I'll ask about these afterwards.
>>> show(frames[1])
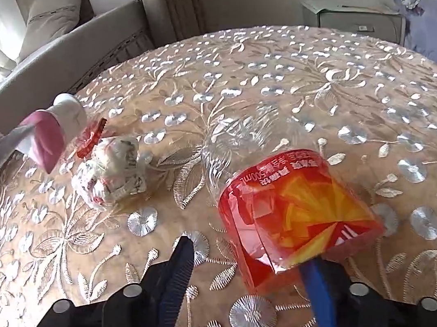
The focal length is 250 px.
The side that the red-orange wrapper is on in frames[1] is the right.
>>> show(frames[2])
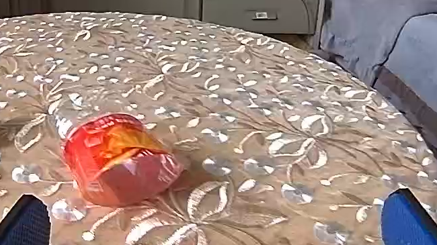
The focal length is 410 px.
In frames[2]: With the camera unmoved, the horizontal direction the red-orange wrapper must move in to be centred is right.
